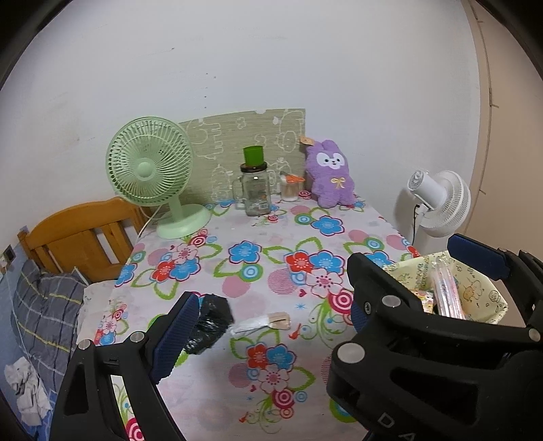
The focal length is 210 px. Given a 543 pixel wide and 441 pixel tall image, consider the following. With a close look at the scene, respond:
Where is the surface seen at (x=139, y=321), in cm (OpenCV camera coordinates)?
(-24.3, 15.3, 30.0)

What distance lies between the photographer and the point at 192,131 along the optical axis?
533 millimetres

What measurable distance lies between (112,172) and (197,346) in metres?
0.409

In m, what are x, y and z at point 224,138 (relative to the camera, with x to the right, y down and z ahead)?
(-0.148, -0.297, 0.569)

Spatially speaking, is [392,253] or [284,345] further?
[392,253]

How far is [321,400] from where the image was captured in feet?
0.643

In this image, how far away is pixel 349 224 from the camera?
510 millimetres

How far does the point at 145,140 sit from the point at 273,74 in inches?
16.19

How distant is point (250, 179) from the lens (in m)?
0.517

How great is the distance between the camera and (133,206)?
1.877 ft

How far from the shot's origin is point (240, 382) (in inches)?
8.81

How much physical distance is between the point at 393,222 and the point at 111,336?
1091 millimetres

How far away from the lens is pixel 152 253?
46.2 centimetres

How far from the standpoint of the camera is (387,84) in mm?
520

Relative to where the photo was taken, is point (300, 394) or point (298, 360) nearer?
point (300, 394)

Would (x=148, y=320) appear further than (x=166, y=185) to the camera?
No

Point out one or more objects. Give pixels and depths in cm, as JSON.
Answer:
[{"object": "flowery table", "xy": [244, 292], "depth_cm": 35.7}]

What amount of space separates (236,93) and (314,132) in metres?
0.273
